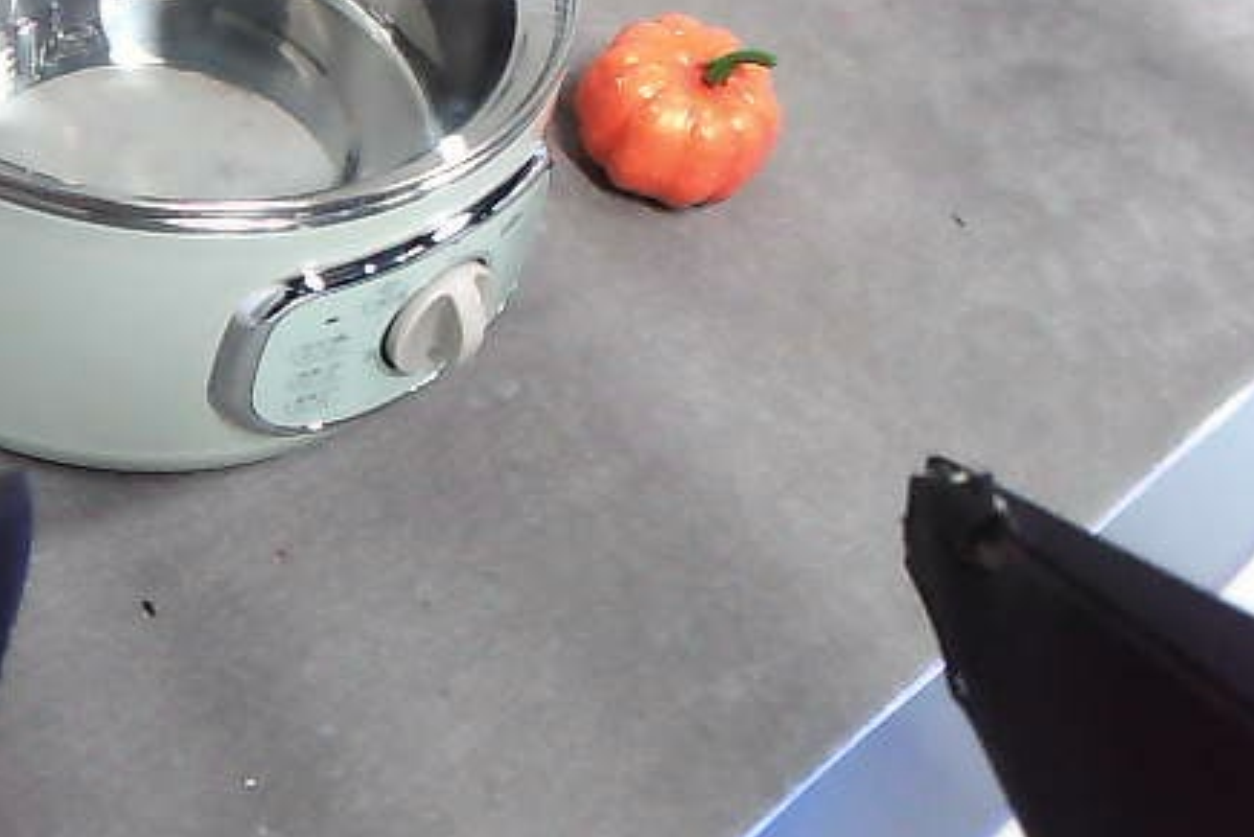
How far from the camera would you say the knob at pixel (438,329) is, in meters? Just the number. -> 0.37
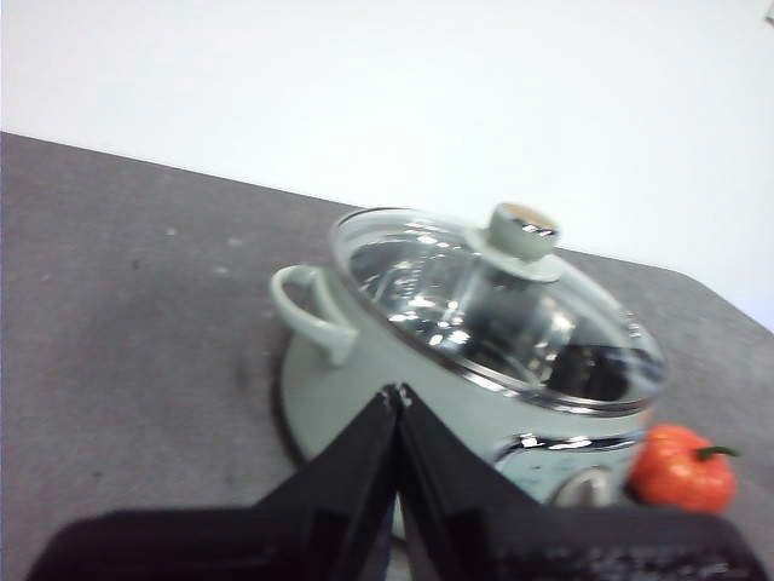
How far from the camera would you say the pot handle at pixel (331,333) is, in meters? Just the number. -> 0.30
